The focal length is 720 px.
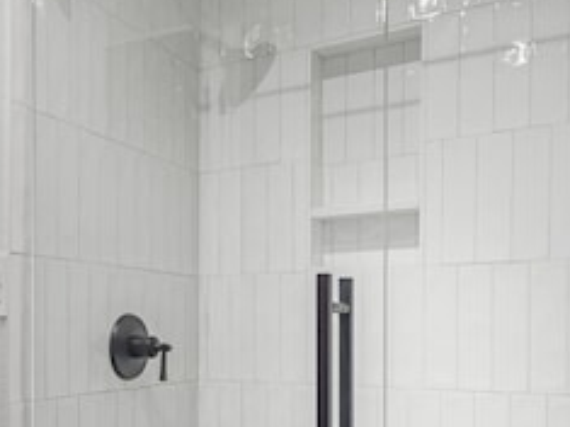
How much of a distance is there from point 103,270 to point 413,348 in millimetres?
686

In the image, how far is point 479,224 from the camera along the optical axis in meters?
1.64

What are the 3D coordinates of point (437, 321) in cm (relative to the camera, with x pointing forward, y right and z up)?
(161, 31, -24)

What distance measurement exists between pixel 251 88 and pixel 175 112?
169mm

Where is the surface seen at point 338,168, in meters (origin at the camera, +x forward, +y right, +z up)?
(1.58, 0.10, 0.08)

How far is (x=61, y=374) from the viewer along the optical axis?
1.38 m

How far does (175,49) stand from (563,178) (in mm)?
838

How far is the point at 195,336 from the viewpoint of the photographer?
1522 millimetres

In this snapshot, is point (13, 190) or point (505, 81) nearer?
point (13, 190)

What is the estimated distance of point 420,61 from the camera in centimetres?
166

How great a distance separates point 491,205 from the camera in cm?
164

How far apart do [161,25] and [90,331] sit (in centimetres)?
67

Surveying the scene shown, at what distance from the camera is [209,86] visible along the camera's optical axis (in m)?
1.61

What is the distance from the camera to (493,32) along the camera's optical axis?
66.4 inches

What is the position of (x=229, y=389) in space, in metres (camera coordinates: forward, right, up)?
(1.52, -0.12, -0.38)

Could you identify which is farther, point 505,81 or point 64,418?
point 505,81

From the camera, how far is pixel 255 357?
1519 mm

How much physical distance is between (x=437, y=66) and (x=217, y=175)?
0.52 metres

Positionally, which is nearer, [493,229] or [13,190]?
[13,190]

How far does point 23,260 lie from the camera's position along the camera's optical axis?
1.38 m

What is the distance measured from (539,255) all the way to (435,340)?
0.27 metres
